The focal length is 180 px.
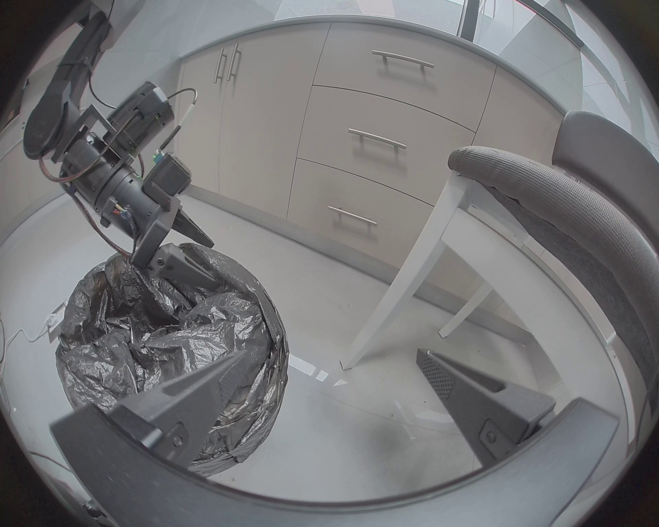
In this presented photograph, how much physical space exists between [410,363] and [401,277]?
1.130 ft

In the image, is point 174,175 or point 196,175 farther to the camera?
point 196,175

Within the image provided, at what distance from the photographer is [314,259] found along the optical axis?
67.4 centimetres

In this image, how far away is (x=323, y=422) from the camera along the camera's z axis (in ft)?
0.900

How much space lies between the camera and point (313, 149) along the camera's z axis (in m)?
0.466

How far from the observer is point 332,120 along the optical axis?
405 millimetres

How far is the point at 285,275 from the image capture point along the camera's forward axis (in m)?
0.570

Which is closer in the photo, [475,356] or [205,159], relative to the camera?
[475,356]

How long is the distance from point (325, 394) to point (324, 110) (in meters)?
0.698

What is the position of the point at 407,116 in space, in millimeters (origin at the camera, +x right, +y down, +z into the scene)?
(191, -363, 338)

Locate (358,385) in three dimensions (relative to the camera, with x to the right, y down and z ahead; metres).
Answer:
(0.066, 0.274, 0.350)

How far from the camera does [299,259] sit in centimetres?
65.1

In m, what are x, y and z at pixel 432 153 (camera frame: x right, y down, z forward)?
(0.259, -0.278, 0.363)

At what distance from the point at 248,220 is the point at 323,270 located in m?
0.454

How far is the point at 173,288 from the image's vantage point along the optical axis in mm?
160

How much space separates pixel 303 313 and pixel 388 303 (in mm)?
287

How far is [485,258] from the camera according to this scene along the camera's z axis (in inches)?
4.92

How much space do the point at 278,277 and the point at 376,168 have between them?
1.422 feet

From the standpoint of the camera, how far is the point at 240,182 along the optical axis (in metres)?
0.617

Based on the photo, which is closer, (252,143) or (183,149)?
(252,143)

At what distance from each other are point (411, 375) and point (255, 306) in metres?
0.449

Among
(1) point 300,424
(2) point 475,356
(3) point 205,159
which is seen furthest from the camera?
(3) point 205,159

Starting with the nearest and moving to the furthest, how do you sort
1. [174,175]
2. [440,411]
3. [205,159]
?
[174,175] → [440,411] → [205,159]
